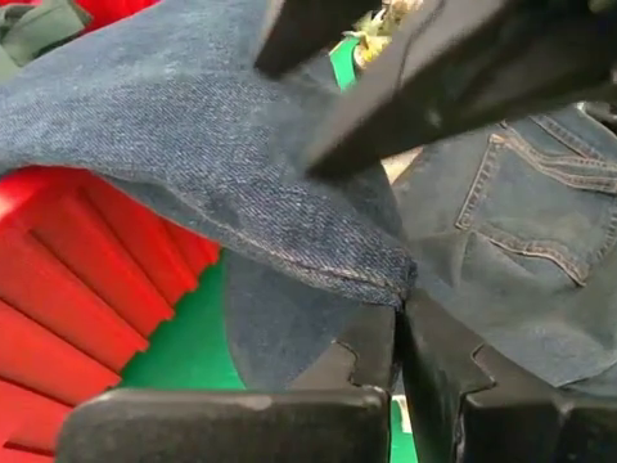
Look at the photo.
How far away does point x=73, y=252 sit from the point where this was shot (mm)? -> 248 mm
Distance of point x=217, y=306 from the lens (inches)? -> 15.1 in
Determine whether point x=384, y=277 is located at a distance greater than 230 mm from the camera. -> No
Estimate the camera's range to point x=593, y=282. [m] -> 0.346 m
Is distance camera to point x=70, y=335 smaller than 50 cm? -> Yes
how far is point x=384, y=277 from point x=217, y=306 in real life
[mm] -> 295 mm
